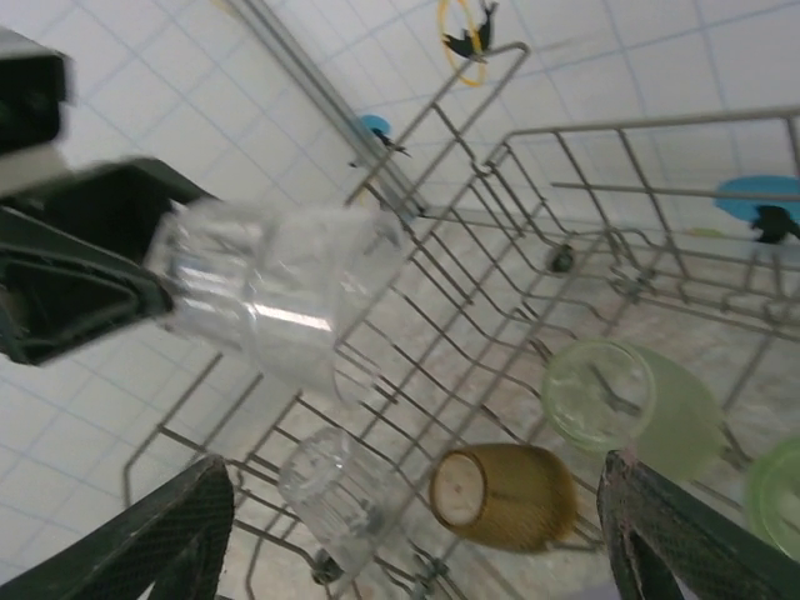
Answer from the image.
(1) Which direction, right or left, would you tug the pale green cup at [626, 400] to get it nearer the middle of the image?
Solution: left
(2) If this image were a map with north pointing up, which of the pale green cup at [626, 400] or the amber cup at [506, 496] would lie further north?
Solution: the pale green cup
